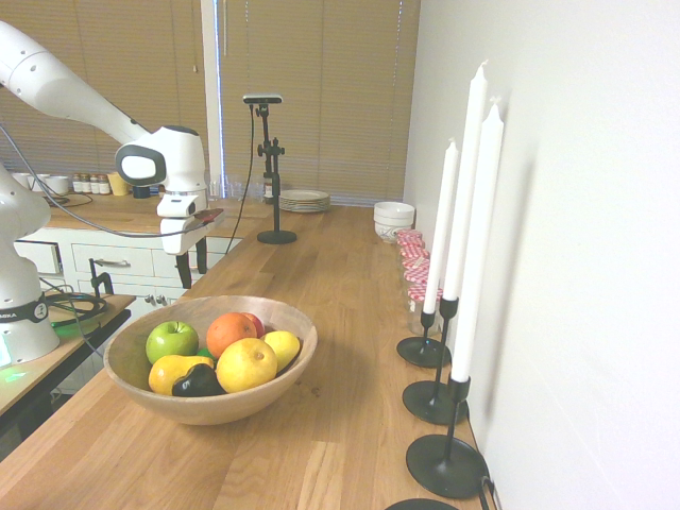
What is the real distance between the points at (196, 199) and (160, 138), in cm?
13.7
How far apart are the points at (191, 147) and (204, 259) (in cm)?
28.3
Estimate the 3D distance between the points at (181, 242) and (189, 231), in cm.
5.3
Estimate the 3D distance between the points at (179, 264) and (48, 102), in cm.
39.9
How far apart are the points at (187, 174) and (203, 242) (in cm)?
19.3
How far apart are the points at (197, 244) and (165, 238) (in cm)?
15.1
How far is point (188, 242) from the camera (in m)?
0.901
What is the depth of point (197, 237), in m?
0.945
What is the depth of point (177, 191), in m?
0.881
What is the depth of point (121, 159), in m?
0.843
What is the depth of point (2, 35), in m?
0.772
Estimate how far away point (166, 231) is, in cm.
85.0
